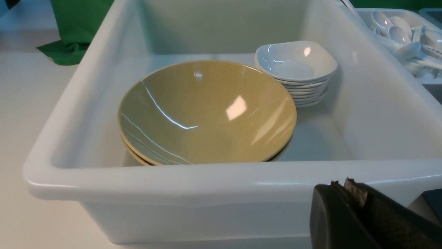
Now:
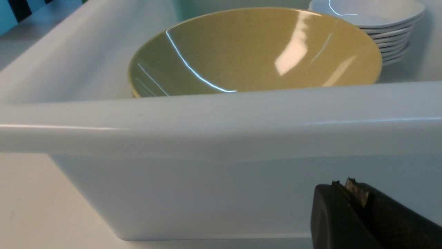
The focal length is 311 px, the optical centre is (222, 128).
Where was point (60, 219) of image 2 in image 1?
[63, 231]
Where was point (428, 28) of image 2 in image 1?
[339, 79]
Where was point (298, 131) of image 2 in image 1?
[233, 191]
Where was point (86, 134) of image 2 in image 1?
[113, 193]
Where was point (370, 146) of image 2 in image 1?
[271, 197]
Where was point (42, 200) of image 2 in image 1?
[45, 216]
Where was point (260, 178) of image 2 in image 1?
[214, 208]
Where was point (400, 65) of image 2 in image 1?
[321, 102]
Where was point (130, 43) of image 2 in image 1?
[113, 89]
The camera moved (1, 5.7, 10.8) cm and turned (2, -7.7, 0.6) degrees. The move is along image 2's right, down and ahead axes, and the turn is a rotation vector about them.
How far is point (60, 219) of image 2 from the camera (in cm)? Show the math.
Match in image 1: (63, 231)
Lens distortion: small
Without the rotation = (63, 231) rotated by (-2, 7.7, -0.6) degrees = (112, 238)
Shift in x = 112 - 60 = 52 px
Pixels from centre = 112 - 222 = -110 px
Depth = (focal length * move right - pixels from centre * move ahead) / shift = (311 * 1 - (-110) * 10.8) / 52 = (311 - (-1188)) / 52 = 1499 / 52 = 28.8 cm
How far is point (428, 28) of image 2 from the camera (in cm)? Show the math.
Match in image 1: (339, 79)
Lens distortion: small
Without the rotation = (339, 79) rotated by (-2, 7.7, -0.6) degrees = (388, 86)
Shift in y = 86 - 28 = 58 px
Pixels from centre = 86 - 128 = -42 px
Depth = (focal length * move down - pixels from centre * move ahead) / shift = (311 * 5.7 - (-42) * 10.8) / 58 = (1772.7 - (-453.6)) / 58 = 2226.3 / 58 = 38.4 cm
